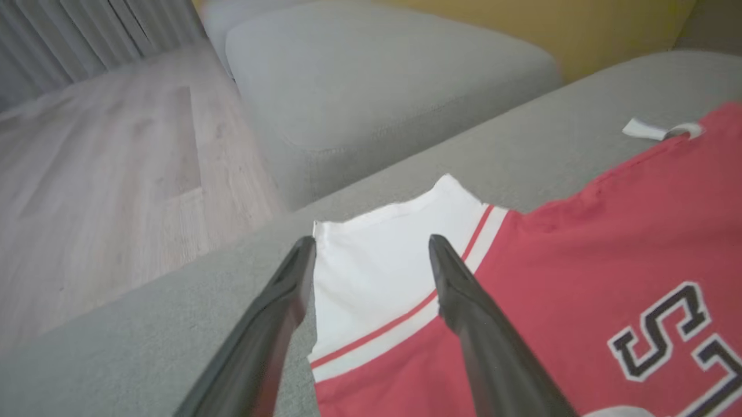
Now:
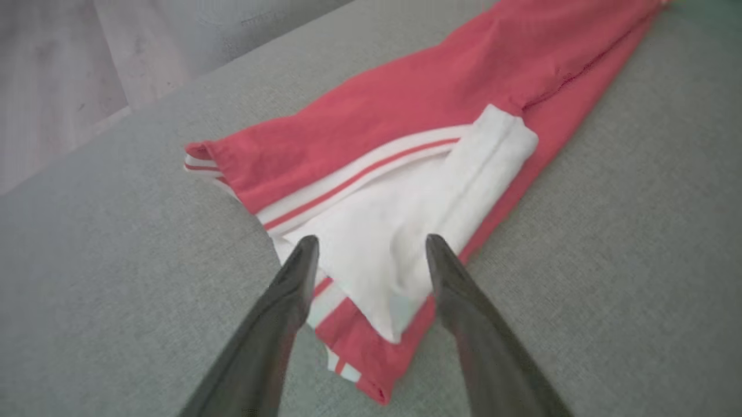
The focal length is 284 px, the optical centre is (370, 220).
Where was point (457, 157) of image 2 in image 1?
out of view
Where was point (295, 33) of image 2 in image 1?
[394, 188]
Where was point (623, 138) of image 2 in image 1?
out of view
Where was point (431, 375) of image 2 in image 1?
out of view
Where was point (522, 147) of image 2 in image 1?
out of view
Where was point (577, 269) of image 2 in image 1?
out of view
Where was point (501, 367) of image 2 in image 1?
on the gripper
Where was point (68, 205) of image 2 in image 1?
[117, 403]
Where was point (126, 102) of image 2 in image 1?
[200, 182]
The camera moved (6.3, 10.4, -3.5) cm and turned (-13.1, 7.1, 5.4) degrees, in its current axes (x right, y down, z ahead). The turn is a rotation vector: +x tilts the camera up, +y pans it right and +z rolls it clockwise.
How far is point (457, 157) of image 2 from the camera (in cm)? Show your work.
Same point in image 1: out of view, so can't triangulate
Depth by eye ≈ 14.7 cm
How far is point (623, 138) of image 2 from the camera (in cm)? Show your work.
Same point in image 1: out of view, so can't triangulate
Depth by eye ≈ 17.8 cm
